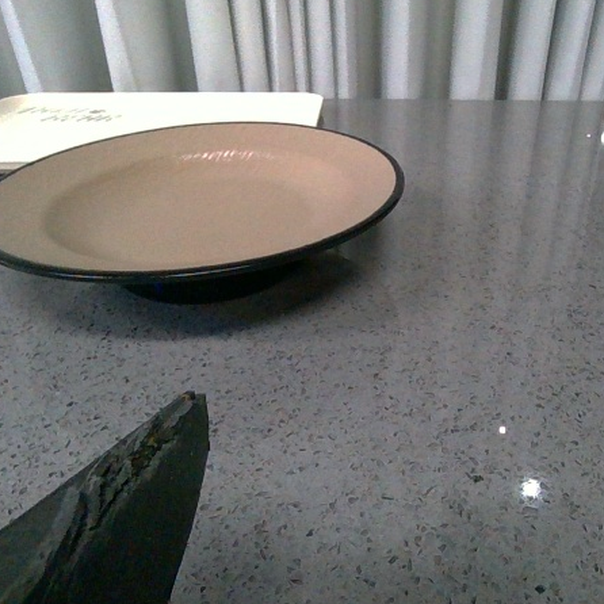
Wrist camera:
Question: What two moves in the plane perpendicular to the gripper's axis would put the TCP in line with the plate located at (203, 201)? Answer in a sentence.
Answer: In the end effector's frame, pointing the fingers straight at the plate located at (203, 201) calls for a shift of 11.8 cm to the left and 5.7 cm down.

